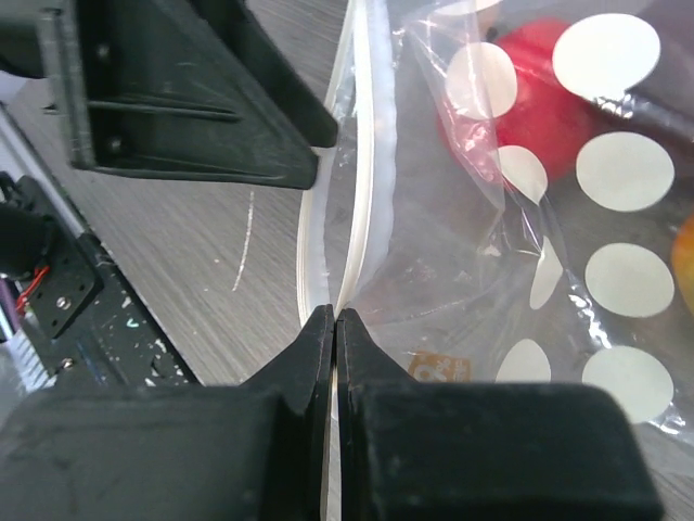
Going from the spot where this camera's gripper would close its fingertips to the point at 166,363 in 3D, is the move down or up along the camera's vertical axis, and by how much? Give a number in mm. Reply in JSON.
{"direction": "down", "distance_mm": 55}

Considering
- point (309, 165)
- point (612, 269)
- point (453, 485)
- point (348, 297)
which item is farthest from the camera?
point (612, 269)

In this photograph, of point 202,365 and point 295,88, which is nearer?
point 295,88

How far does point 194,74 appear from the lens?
5.72 inches

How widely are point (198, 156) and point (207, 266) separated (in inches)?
7.15

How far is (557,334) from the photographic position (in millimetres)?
209

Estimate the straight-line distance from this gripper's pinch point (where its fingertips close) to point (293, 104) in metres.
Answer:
0.12

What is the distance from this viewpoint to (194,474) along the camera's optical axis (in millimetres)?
30

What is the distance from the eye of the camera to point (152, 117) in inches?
5.97

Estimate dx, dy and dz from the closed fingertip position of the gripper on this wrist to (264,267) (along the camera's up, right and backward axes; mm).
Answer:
(16, -53, -157)

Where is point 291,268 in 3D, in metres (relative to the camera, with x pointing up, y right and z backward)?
(-0.002, -0.035, -0.297)

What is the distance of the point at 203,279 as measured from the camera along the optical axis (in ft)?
1.07

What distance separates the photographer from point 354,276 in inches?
4.95

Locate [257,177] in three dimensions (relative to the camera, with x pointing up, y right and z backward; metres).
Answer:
(0.033, -0.032, -0.161)

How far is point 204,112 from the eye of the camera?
149mm

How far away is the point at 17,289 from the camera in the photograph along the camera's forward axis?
409 millimetres

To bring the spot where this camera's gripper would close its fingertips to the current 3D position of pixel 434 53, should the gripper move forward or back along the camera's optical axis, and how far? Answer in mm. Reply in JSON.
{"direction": "forward", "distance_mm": 45}

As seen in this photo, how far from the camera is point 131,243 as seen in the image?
371 millimetres

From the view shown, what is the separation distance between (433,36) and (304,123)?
7.2 cm

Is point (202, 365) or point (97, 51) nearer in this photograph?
point (97, 51)

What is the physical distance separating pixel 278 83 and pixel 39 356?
0.34 meters

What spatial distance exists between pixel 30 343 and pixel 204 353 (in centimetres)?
19.8

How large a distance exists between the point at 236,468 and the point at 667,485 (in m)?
0.23

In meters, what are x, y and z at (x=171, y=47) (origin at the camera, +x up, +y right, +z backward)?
(0.073, -0.057, -0.142)

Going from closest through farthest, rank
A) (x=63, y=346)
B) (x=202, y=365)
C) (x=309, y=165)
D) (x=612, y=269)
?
(x=309, y=165), (x=612, y=269), (x=202, y=365), (x=63, y=346)

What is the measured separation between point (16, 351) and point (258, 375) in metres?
0.42
